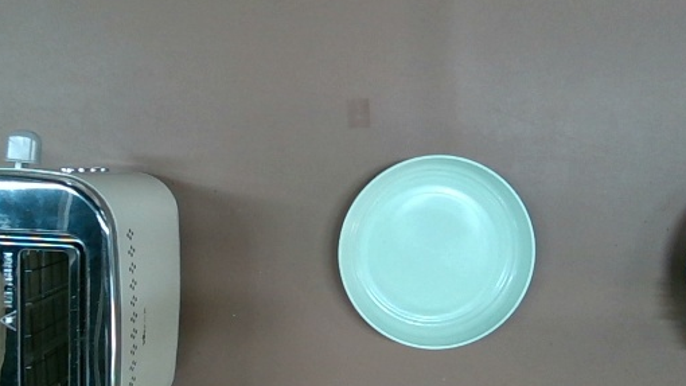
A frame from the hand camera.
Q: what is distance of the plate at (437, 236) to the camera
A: 54.2 cm
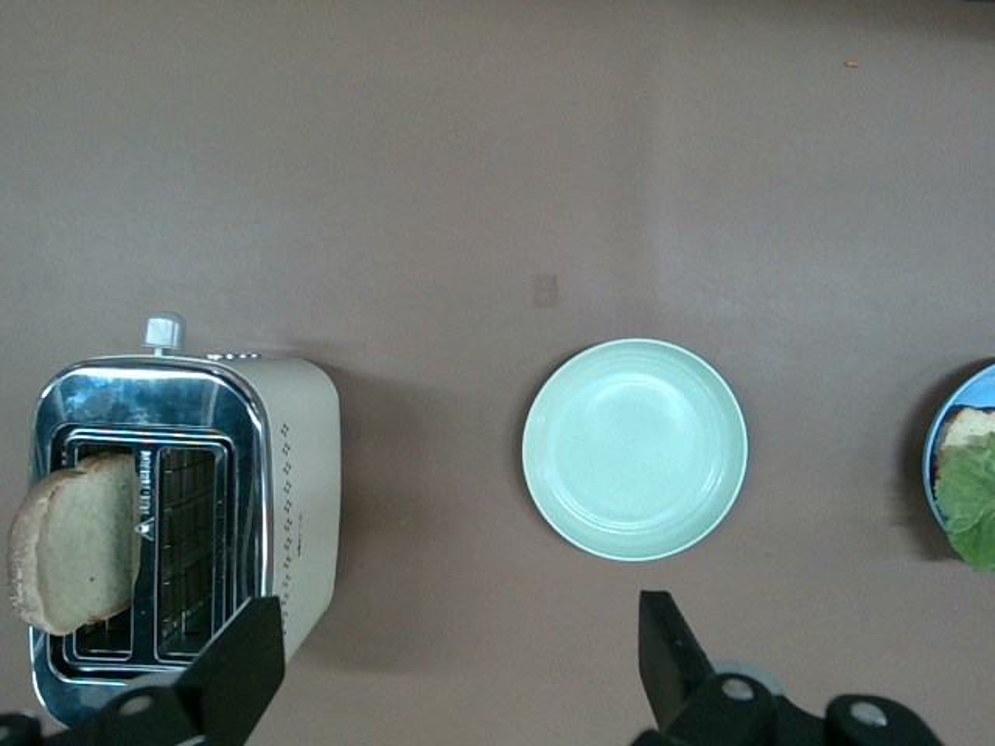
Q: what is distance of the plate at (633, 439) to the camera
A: 54.8 cm
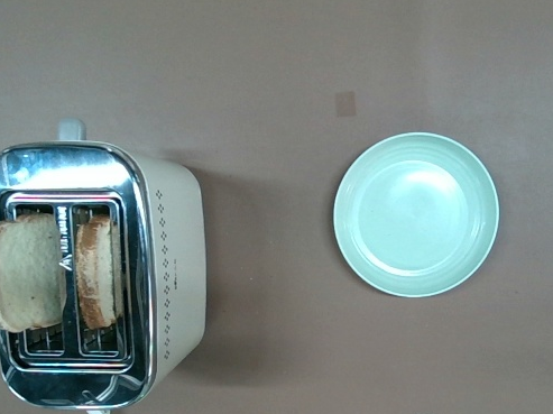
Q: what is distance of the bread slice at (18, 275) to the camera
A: 37.2 cm
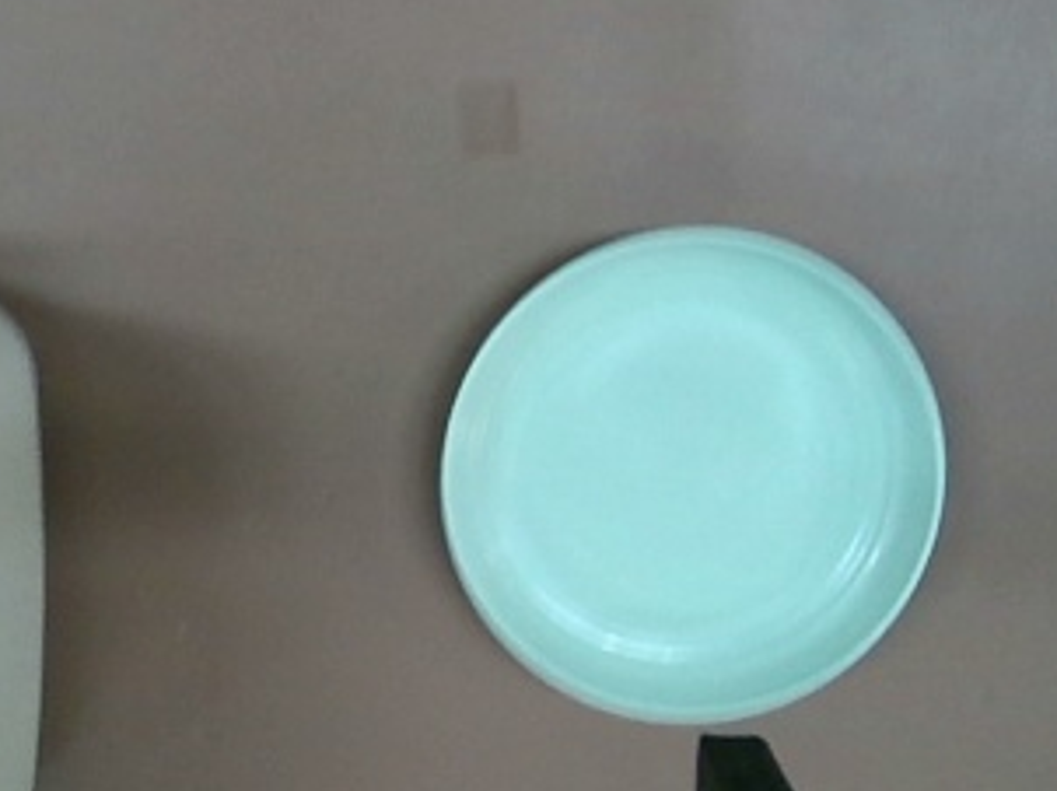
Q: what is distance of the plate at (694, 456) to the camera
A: 55.4 cm
